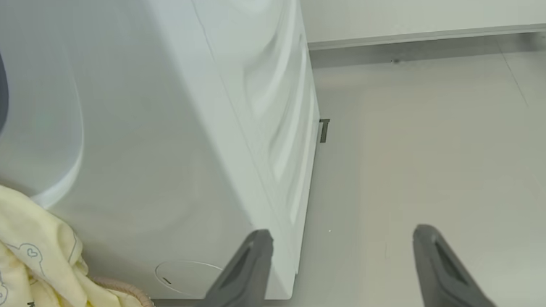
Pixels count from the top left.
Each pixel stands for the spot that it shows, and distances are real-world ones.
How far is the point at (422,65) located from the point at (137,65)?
78.9 centimeters.
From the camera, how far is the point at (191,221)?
38.4 centimeters.
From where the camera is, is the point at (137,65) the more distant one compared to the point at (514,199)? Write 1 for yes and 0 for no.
0
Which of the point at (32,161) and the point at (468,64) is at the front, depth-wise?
The point at (32,161).
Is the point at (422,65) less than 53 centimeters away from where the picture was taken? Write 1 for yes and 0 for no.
0
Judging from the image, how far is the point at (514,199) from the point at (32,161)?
65.3 centimeters.
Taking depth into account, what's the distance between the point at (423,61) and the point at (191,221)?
75.7 centimeters.
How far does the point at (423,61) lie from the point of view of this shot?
89.2 centimeters.
